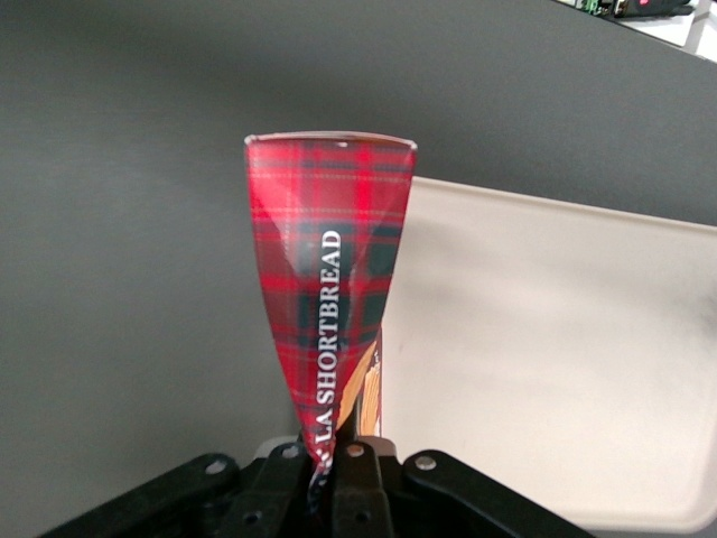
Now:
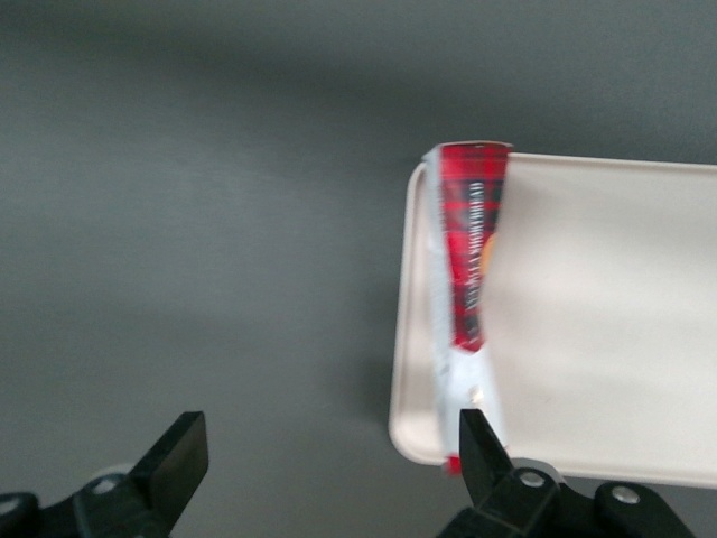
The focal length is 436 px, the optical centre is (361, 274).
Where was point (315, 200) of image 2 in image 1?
[219, 213]
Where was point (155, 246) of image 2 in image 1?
[8, 254]
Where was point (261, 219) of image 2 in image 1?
[152, 230]
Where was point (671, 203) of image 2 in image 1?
[589, 244]
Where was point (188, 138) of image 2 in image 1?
[60, 125]
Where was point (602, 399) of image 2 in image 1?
[514, 439]
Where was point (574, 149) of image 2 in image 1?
[502, 181]
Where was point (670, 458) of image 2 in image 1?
[573, 495]
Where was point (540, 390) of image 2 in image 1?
[455, 430]
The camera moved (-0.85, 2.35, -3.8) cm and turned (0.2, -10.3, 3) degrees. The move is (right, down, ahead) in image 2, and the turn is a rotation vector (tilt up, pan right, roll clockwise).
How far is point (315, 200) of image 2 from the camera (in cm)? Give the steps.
Match in image 1: (219, 213)
Lens distortion: small
Corrected for the turn = (219, 213) rotated by (-0.2, 10.3, -3) degrees = (299, 222)
Disparity in y = 222 − 200 = 22 px
Pixels from centre = 222 − 274 = -52 px
Depth = (focal length × move down − pixels from centre × move ahead) ÷ disparity = (436 × 2.35 − (-52) × (-3.8)) ÷ 22 = (1024.6 − 197.6) ÷ 22 = 827 ÷ 22 = 37.6 cm
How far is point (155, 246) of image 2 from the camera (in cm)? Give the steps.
Match in image 1: (8, 254)
Lens distortion: small
Corrected for the turn = (8, 254) rotated by (-0.2, 10.3, -3) degrees = (122, 272)
Disparity in x = 122 − 155 = -33 px
Pixels from centre = 122 − 361 = -239 px
Depth = (focal length × move right − pixels from centre × move ahead) ÷ disparity = (436 × (-0.85) − (-239) × (-3.8)) ÷ (-33) = (-370.6 − 908.2) ÷ (-33) = -1278.8 ÷ (-33) = 38.8 cm
